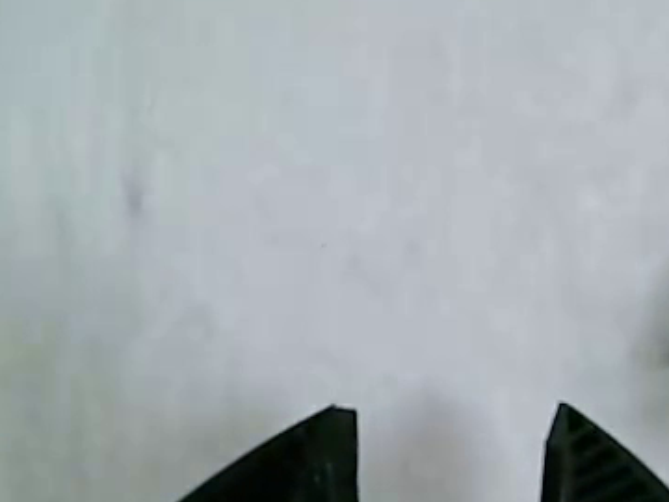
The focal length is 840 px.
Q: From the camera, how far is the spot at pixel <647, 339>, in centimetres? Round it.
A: 15 cm
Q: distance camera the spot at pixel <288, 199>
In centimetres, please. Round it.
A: 18 cm
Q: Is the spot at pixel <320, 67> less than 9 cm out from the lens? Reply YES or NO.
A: NO
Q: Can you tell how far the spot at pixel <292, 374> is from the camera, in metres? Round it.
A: 0.17 m
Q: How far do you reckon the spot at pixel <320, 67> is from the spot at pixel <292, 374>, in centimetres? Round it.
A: 7 cm
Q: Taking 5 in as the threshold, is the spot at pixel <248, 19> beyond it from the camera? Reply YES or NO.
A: YES
